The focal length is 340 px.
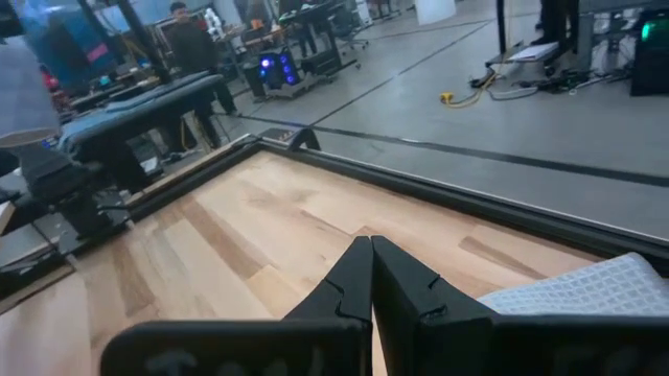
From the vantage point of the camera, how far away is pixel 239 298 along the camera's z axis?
1.271 ft

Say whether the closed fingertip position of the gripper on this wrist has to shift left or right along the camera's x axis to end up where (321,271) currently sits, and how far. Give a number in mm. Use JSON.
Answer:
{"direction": "left", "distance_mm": 26}

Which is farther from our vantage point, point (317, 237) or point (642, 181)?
point (642, 181)

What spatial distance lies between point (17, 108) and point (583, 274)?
2.203 feet

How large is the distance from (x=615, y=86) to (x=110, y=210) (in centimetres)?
294.5

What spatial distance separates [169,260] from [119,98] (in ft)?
3.27

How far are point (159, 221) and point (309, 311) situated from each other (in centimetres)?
65.9

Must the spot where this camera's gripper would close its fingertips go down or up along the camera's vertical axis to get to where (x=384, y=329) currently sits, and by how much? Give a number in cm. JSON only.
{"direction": "down", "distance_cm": 1.8}

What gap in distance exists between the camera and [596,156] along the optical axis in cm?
172.7

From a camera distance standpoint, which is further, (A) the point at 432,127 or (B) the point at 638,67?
(A) the point at 432,127

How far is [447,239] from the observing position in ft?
1.19

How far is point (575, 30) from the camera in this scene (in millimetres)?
2780

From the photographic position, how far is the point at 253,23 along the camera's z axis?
4717 mm

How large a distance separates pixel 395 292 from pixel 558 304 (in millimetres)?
238

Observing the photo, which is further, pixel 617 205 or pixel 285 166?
pixel 617 205

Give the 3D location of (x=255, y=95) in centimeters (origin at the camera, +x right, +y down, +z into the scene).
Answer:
(-121.1, -143.2, 515.6)

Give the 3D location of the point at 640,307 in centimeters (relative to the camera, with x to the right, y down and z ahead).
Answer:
(20.9, 8.1, 22.9)

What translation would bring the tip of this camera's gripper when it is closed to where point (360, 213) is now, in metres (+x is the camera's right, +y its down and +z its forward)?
(0.023, 0.014, 0.345)

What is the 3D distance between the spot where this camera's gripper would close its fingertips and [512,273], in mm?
249

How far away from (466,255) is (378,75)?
14.062ft

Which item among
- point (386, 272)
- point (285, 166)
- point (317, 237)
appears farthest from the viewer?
point (285, 166)

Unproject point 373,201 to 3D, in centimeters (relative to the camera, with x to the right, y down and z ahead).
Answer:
(5.3, 1.6, 46.7)

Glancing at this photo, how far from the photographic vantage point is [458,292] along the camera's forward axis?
68 millimetres

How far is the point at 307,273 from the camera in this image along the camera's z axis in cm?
38.7

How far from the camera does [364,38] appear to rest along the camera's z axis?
5.68m

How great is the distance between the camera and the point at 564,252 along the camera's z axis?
301 mm

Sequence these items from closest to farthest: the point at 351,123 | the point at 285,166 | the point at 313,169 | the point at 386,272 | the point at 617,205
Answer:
the point at 386,272 < the point at 313,169 < the point at 285,166 < the point at 617,205 < the point at 351,123
